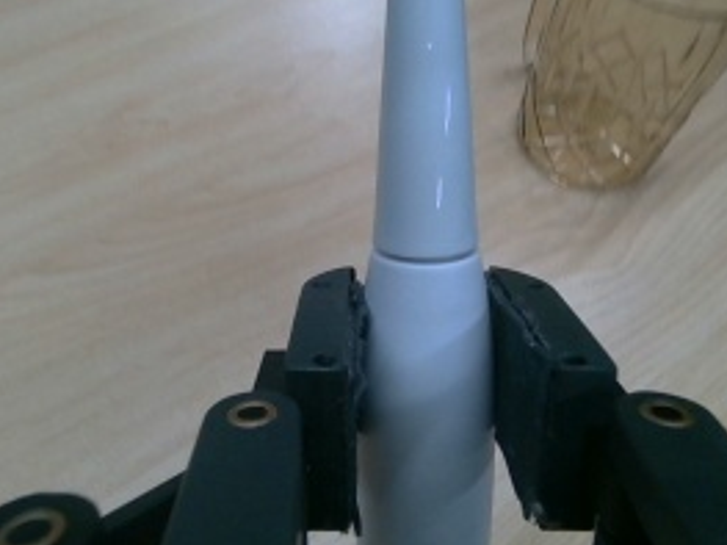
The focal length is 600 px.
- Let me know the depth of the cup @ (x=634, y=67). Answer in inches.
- Approximately 9.0 in
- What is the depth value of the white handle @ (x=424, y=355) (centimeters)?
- Approximately 8.7 cm
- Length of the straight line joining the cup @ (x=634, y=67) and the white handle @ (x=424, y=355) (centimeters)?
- Approximately 19.2 cm
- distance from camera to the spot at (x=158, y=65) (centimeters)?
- Approximately 31.8 cm
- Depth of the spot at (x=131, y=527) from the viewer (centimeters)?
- Approximately 6.5 cm
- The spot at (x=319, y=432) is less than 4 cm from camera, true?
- Nope
